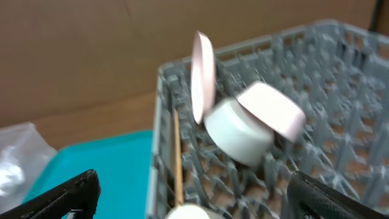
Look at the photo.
The TCP must translate sideways to align with the chopstick seen at 177,159, by 32 mm to the left.
Projected onto the approach axis, the distance from the fingertips to the chopstick seen at 177,159 comes to 243 mm.
